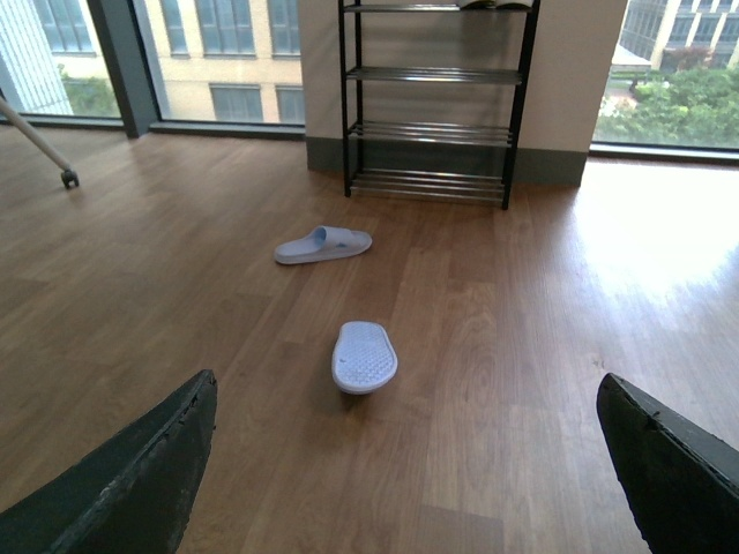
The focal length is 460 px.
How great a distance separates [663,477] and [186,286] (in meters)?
1.04

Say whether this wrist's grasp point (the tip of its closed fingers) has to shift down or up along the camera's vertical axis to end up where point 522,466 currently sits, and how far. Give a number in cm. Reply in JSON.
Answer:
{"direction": "down", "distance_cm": 24.2}

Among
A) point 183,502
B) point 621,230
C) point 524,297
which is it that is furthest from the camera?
point 621,230

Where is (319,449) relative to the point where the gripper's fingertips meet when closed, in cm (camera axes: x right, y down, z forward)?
(-8.2, 22.5, 57.8)

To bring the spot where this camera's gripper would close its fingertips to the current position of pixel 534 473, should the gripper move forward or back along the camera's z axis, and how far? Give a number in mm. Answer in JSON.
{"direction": "forward", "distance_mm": 547}

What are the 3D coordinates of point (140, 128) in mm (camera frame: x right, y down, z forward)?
(-959, -644, 1908)

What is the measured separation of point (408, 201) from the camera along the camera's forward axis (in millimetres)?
1436

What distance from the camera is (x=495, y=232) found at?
1270mm

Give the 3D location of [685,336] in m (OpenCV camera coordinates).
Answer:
(0.625, 0.107, 0.902)

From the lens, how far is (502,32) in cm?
118.9

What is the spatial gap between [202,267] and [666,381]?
98.2 cm

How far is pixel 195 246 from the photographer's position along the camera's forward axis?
3.848 feet

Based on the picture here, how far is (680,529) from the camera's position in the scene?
77 mm

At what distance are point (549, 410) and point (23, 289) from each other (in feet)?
3.59

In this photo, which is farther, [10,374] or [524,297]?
[524,297]

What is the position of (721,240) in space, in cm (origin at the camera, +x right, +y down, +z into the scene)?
(95.6, -11.4, 123.8)

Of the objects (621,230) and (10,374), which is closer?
(10,374)

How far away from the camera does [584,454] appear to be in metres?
0.67

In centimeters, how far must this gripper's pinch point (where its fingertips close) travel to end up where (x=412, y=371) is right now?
72.8

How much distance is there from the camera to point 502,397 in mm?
763

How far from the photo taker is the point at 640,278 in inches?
42.37

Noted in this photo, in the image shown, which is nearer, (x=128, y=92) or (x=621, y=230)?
(x=621, y=230)

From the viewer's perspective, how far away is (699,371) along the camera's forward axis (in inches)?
32.17

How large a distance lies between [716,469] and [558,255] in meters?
1.18

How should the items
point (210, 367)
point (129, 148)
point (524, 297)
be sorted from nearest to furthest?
point (210, 367) < point (524, 297) < point (129, 148)

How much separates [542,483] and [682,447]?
2.109 feet

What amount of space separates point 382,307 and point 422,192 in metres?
0.62
